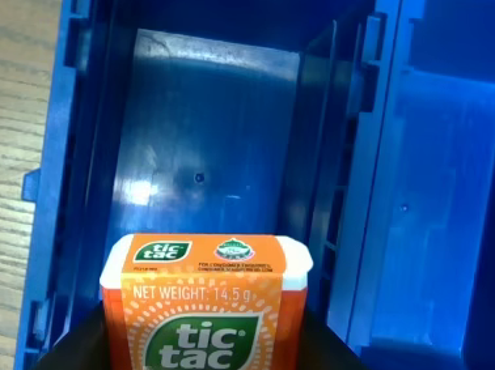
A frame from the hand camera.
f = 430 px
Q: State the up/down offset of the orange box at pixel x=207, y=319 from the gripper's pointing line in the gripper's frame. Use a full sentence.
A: In the wrist view, the vertical jog that puts the tool tip in line with the orange box at pixel x=207, y=319 is 2.0 centimetres up.
